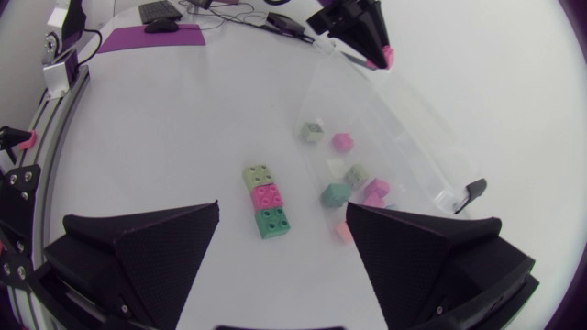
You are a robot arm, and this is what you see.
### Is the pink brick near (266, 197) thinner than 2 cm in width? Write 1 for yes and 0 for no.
0

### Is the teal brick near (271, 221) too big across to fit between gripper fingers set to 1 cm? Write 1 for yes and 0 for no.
1

